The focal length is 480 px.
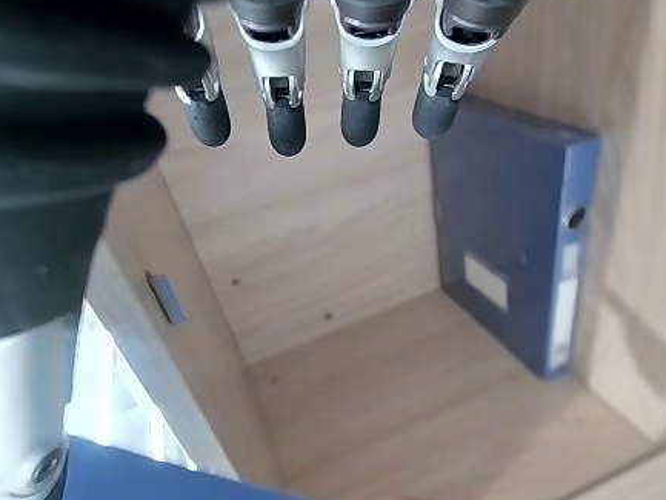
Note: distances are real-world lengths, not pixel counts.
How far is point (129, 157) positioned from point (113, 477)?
4.60 inches

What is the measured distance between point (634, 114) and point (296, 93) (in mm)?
366

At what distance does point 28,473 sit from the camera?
79 millimetres

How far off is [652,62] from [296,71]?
0.356 meters

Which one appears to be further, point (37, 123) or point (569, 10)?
point (569, 10)

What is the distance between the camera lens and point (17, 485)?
8.0 cm

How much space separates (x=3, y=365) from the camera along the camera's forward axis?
61 mm

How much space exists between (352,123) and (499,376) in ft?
1.648

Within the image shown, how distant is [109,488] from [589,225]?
48.7cm

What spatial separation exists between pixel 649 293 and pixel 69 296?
1.706 ft

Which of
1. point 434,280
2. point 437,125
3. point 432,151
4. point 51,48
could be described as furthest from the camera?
point 434,280

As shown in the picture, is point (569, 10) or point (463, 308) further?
point (463, 308)

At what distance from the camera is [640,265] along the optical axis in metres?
0.474

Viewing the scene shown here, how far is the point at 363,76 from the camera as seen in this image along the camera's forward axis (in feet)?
0.521

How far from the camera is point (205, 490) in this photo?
140mm

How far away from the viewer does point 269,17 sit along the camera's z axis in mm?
119

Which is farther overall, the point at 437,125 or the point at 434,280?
the point at 434,280

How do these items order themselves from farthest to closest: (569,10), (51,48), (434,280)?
(434,280) → (569,10) → (51,48)

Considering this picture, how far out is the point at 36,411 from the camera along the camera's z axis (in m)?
0.070

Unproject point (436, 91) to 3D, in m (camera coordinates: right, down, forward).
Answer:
(0.034, -0.053, 0.169)

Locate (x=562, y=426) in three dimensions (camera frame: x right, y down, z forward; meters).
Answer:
(0.239, 0.187, 0.555)

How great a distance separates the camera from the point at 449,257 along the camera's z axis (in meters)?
0.676

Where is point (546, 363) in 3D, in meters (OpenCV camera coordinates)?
(0.236, 0.128, 0.586)
